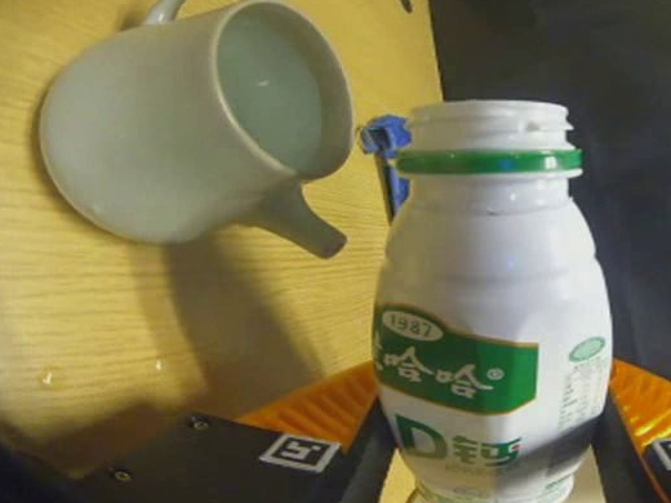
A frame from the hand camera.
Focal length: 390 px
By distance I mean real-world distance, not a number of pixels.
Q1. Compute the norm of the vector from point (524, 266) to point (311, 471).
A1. The distance is about 6.9cm.

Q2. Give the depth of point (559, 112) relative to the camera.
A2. The depth is 7.2cm.

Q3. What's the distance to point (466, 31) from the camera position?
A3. Point (466, 31) sits about 46.6cm away.

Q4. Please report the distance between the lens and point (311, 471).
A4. Roughly 7.2cm from the viewpoint.

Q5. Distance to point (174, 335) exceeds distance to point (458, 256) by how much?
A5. 5.4cm behind.

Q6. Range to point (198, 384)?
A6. Estimated at 13.2cm.

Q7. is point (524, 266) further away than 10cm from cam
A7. Nope.

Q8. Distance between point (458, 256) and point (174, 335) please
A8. About 10.8cm.

